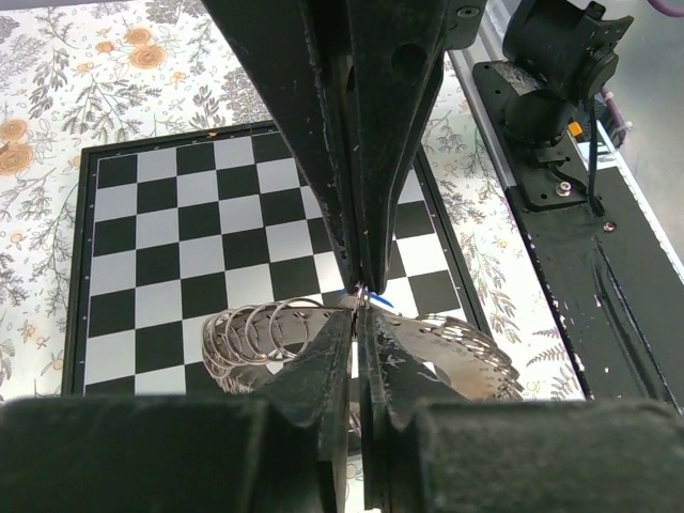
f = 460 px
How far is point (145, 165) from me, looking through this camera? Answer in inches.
17.0 in, roughly.
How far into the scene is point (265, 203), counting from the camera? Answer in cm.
41.0 cm from the camera.
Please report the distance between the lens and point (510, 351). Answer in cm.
36.1 cm from the camera.
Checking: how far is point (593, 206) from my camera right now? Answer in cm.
Roughly 41.6 cm.
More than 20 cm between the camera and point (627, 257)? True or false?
True
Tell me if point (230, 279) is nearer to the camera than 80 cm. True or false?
True
